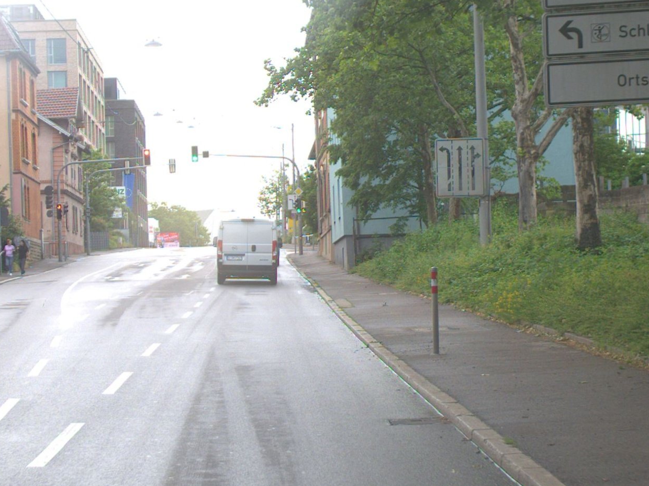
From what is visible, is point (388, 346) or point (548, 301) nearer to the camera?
point (388, 346)

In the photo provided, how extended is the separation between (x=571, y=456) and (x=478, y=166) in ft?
113

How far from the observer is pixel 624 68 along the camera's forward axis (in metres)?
19.0

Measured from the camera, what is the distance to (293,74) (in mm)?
63357

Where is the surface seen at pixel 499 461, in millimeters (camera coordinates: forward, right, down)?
(12480, 1212, 1507)

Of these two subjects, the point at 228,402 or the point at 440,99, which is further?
the point at 440,99

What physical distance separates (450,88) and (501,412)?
36598 millimetres

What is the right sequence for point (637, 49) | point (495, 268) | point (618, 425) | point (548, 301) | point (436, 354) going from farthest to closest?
point (495, 268) > point (548, 301) > point (436, 354) > point (637, 49) > point (618, 425)

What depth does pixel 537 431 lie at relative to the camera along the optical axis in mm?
13572

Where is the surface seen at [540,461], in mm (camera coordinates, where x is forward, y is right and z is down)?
(11752, 1412, 1422)

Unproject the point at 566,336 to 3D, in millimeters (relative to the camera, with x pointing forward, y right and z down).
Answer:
(24306, 3256, 1260)

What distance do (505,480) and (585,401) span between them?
13.9 ft

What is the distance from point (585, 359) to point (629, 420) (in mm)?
6351

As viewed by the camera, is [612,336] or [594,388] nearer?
[594,388]

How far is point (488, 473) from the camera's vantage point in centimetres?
1197

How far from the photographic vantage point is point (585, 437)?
1297 cm

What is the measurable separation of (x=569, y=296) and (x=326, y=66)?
1218 inches

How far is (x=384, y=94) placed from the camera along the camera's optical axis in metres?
62.8

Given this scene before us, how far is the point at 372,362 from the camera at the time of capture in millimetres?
22235

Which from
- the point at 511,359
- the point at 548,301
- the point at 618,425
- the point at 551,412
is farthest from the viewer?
the point at 548,301

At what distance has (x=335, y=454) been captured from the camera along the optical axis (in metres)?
13.2

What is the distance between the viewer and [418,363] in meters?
21.0

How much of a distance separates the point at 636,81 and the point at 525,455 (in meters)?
7.66
